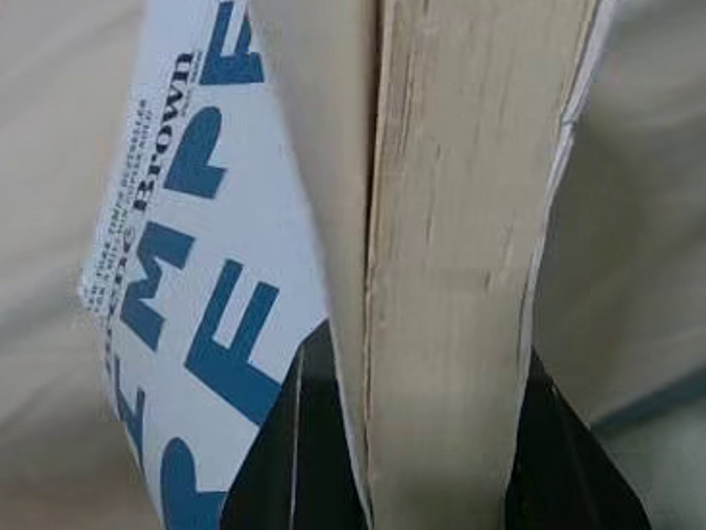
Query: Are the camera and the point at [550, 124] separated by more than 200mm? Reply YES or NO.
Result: NO
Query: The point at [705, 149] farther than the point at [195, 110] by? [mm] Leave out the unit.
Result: 62
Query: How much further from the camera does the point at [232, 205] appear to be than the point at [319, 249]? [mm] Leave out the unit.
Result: 91
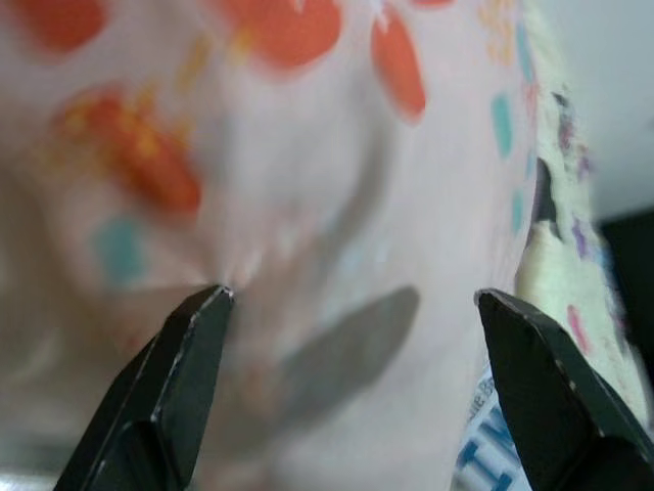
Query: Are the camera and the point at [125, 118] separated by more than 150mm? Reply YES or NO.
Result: NO
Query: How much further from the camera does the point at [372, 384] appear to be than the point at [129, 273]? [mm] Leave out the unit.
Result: 26
